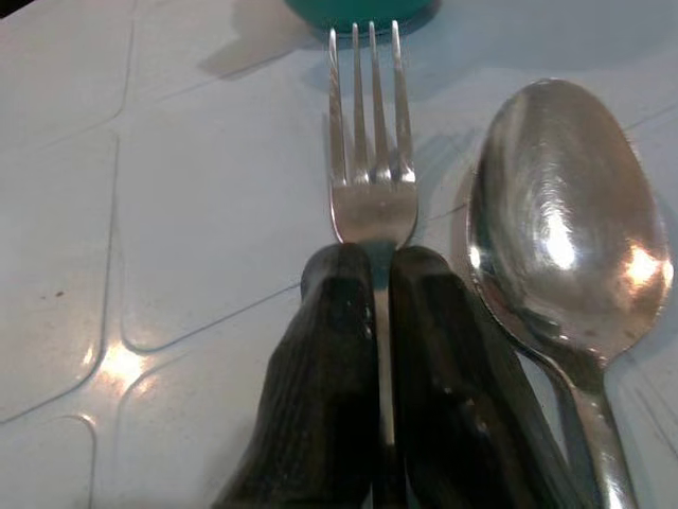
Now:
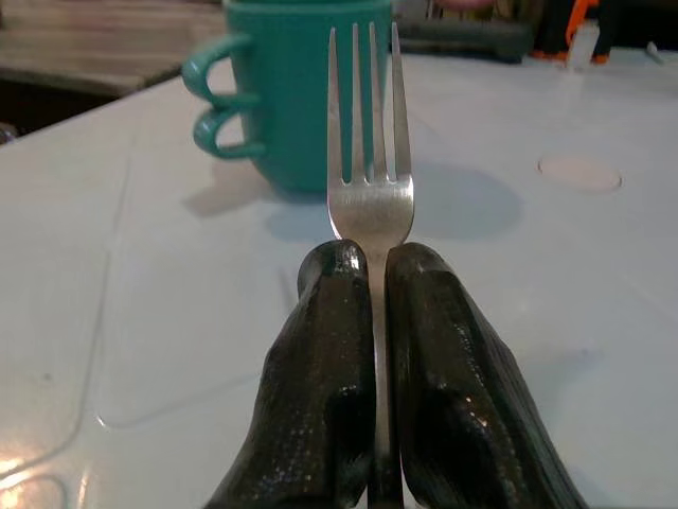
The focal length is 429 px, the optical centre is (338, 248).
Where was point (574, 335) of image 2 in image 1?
out of view
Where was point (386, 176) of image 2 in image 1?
moved
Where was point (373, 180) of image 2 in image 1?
moved
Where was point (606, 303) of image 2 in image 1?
out of view
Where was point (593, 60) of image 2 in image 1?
out of view
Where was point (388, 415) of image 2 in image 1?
on the gripper
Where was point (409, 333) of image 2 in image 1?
on the gripper
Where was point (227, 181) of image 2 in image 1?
[252, 32]
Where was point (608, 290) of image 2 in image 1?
out of view
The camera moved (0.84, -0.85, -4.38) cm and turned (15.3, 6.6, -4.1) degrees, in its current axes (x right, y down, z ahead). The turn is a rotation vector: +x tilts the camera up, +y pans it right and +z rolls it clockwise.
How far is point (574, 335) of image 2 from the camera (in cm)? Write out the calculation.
Match in image 1: out of view, so can't triangulate
Depth ≈ 15.2 cm
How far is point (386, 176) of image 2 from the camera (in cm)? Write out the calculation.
Match in image 1: it moved, so can't triangulate
Depth ≈ 12.1 cm
